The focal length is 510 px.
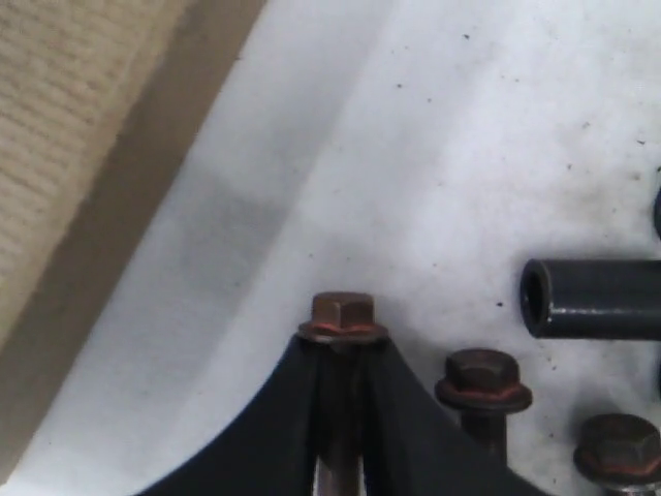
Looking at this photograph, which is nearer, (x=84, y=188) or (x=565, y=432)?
(x=84, y=188)

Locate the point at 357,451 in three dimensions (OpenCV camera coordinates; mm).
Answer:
(5, 46, 104)

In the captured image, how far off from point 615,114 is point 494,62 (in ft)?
0.102

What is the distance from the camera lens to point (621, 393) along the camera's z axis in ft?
0.393

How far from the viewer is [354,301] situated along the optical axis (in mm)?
109

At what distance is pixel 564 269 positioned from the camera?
0.110 meters

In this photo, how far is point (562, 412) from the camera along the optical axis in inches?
4.72

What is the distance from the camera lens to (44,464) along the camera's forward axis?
0.122 metres

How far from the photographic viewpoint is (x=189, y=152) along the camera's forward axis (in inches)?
4.90

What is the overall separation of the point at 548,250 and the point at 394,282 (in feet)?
0.123

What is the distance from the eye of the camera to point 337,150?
0.123 metres

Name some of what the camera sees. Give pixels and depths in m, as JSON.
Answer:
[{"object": "rusty bolt", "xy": [343, 312], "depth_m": 0.107}]

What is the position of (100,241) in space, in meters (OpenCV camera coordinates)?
(-0.047, 0.003, 0.104)

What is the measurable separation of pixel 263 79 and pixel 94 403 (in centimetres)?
8.7

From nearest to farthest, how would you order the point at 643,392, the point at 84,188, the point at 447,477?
the point at 447,477 → the point at 84,188 → the point at 643,392

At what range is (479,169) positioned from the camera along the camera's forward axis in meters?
0.123

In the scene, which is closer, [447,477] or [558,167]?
[447,477]
